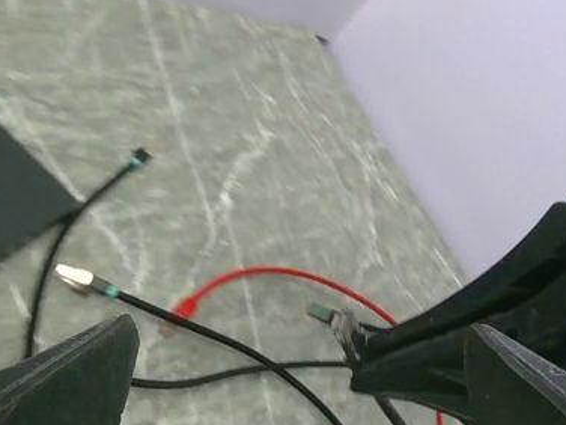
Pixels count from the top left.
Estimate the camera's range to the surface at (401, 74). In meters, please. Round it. 0.90 m
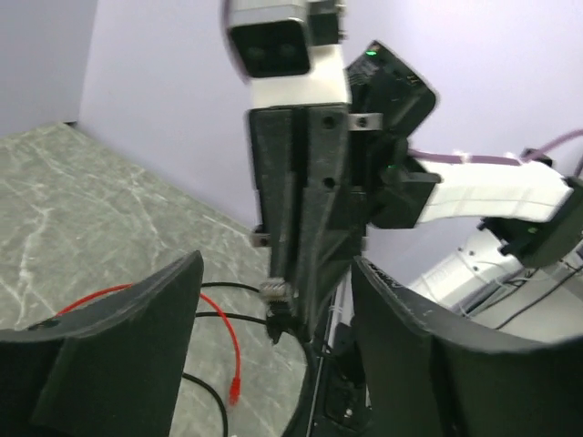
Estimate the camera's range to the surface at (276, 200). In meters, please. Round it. 0.19 m
